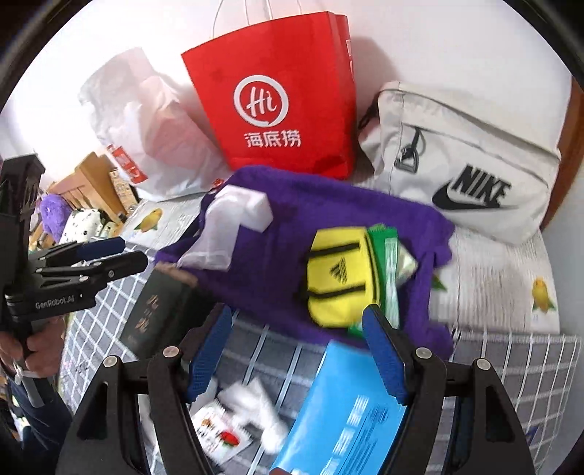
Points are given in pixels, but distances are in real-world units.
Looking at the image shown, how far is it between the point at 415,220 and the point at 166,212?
0.454 meters

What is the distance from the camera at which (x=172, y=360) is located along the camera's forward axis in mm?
61

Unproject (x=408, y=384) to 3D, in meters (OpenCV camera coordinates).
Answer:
(0.039, 0.047, 0.061)

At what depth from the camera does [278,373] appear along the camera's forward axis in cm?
21.5

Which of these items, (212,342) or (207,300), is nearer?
(212,342)

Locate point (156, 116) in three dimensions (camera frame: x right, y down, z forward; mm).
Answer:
(-236, -222, 274)

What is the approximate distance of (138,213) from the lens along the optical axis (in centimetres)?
43.8

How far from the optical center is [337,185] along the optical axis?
1.028ft

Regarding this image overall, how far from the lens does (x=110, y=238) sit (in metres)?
0.180

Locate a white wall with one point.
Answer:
[456,44]

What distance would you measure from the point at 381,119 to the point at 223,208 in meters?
0.255

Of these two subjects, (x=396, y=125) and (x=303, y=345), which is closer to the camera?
(x=303, y=345)

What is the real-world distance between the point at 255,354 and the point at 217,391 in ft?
0.217

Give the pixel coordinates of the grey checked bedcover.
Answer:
(511, 369)

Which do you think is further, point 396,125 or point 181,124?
point 181,124

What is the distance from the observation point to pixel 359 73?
0.286m

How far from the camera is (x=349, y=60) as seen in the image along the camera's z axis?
9.17 inches

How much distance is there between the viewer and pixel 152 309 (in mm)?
213

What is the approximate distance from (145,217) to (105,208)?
2.005 feet
